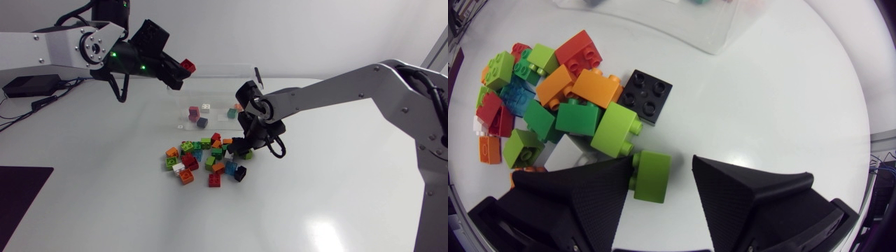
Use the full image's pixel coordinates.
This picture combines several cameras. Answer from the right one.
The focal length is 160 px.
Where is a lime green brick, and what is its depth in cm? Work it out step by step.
Pixel: (652, 176)
Opposite edges: (635, 174), (668, 179)
Span in the image = √((668 - 635)² + (179 - 174)²) = 33 px
Actual span ≈ 2.0 cm
Distance = focal length × actual span / span in the image = 160 × 2.0 / 33 = 9.7 cm
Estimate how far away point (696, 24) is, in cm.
14.8
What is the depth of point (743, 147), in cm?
13.0
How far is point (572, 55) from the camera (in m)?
0.101
